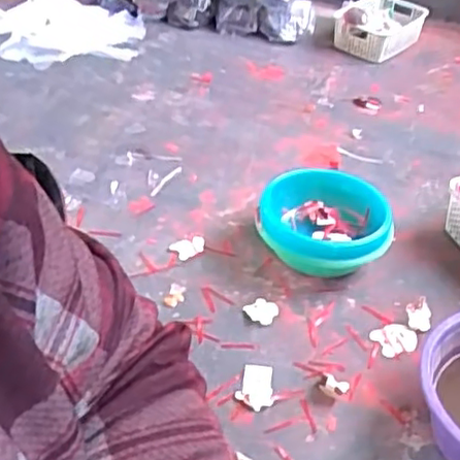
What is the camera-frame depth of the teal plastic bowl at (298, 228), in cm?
121.2
